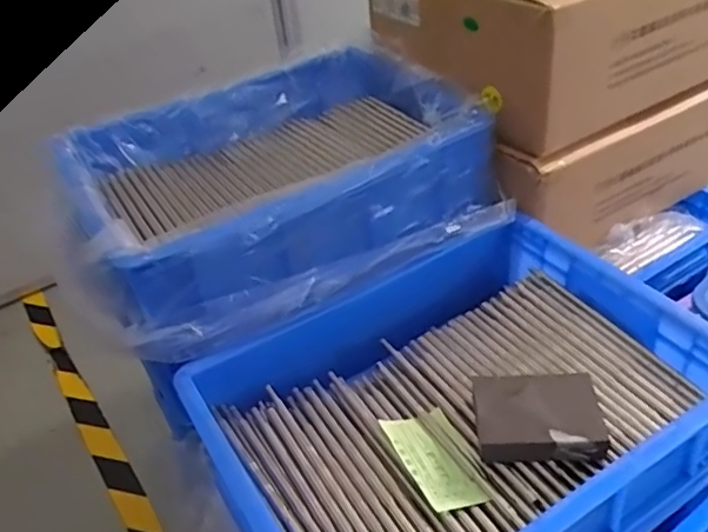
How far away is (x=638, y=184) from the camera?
0.798 metres

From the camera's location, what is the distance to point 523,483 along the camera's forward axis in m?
0.521

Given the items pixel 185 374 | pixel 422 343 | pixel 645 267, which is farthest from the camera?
pixel 645 267

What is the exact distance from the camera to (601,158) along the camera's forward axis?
73.1 cm

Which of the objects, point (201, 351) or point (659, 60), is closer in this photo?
point (201, 351)

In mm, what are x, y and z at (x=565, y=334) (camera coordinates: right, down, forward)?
(202, 66, 636)

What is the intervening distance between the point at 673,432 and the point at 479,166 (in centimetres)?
33.0

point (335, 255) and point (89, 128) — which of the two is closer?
point (335, 255)

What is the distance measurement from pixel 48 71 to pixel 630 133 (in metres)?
0.609

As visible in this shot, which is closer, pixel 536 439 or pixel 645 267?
pixel 536 439

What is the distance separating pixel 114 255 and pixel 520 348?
1.210 feet

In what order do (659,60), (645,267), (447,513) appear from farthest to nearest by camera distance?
(645,267) > (659,60) > (447,513)

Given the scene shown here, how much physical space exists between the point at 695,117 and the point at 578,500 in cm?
54.9

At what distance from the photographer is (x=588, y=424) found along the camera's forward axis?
1.716 feet

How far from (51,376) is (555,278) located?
89.9 cm

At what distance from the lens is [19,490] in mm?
1127

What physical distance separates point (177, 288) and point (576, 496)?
0.354m

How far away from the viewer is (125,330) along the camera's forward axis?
22.53 inches

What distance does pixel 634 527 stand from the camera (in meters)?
0.540

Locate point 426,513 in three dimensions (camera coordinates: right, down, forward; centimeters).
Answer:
(5.4, 18.5, 49.7)

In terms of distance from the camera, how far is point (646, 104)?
734 mm

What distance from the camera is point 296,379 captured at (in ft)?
2.101

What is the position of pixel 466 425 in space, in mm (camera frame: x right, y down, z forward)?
(94, 133, 556)
